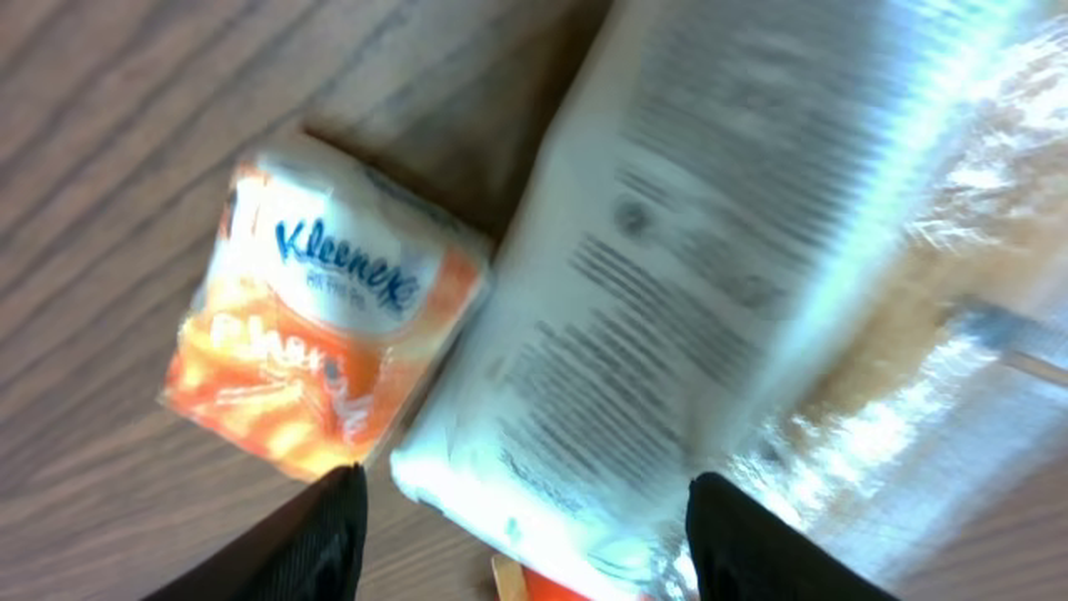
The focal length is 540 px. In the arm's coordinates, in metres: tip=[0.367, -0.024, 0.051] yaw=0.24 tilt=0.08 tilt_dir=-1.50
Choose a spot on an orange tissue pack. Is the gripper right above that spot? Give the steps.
Orange tissue pack: pixel (342, 289)
Going straight down, the gripper lands at: (530, 407)
Error right in the picture: about -0.040 m
Error up in the picture: about 0.023 m
Picture right, in the arm's axes = (cos(yaw), sin(yaw)) = (cos(0.24), sin(0.24)) = (0.971, 0.238)
Picture up, in the arm's axes = (-sin(yaw), cos(yaw)) = (-0.238, 0.971)
Move = error right * picture right + error up * picture up = -0.040 * (0.971, 0.238) + 0.023 * (-0.238, 0.971) = (-0.044, 0.013) m
Target = tip + move = (0.367, -0.024) + (-0.044, 0.013) = (0.323, -0.011) m
Length of the move = sqrt((-0.044)^2 + 0.013^2) = 0.046 m
Lined up (within 0.02 m)? 0.046 >= 0.02, so no
